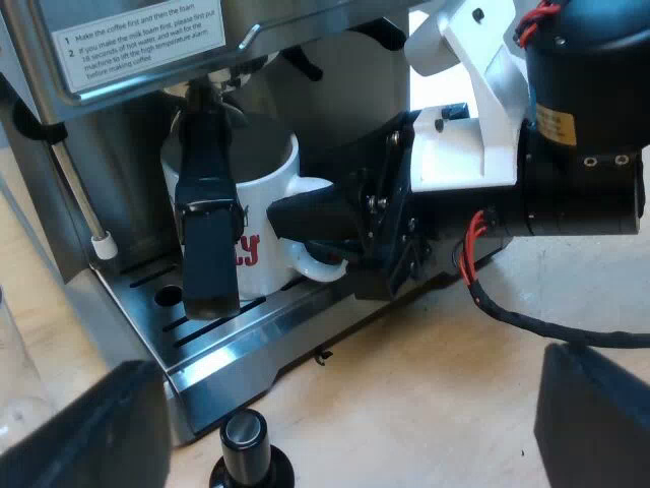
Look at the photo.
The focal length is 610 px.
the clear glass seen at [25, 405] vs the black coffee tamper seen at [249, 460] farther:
the clear glass
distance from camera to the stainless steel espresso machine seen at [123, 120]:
0.368 m
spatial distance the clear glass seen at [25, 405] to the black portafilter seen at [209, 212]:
0.210 m
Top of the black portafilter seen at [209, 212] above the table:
0.201 m
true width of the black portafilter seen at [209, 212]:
0.025 m
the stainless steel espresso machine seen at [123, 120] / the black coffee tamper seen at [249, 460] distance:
0.209 m
